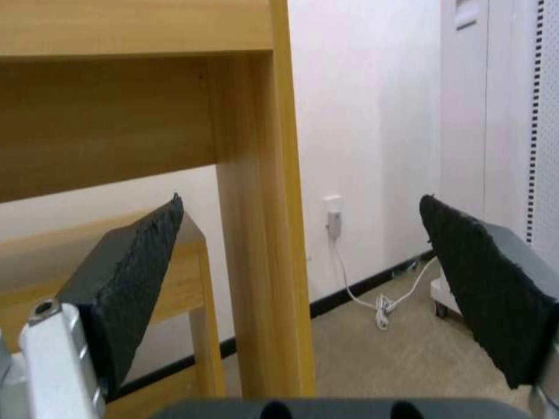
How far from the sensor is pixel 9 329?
351 millimetres

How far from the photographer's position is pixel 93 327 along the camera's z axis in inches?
2.86

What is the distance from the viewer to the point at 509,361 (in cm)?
8.2

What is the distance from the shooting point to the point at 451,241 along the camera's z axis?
0.105 metres

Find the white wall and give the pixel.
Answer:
[362,112]

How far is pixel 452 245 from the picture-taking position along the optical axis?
0.104 m

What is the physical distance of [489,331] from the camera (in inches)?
3.50

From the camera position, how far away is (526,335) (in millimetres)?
77
